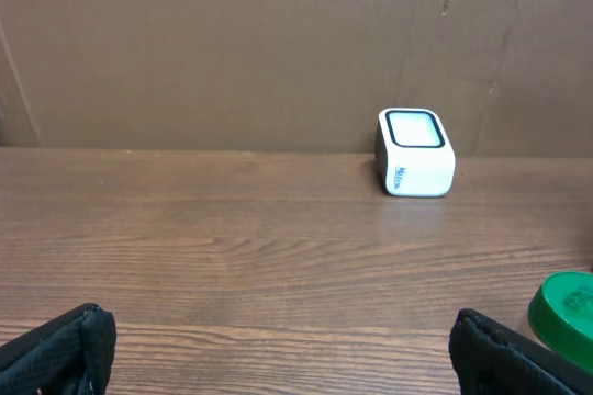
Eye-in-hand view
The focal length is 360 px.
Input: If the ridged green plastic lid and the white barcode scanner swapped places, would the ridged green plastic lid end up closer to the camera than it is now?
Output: no
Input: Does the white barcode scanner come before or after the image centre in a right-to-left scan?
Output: before
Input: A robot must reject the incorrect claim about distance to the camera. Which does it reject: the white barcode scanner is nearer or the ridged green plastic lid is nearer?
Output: the white barcode scanner is nearer
